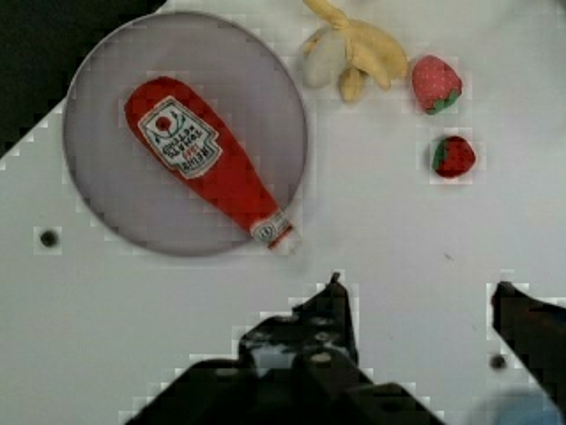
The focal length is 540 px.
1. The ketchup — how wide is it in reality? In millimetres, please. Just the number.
59
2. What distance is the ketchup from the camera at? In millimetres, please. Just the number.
495
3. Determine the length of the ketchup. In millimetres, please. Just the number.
209
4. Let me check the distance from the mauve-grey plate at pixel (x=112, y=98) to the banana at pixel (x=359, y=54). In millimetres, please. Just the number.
236
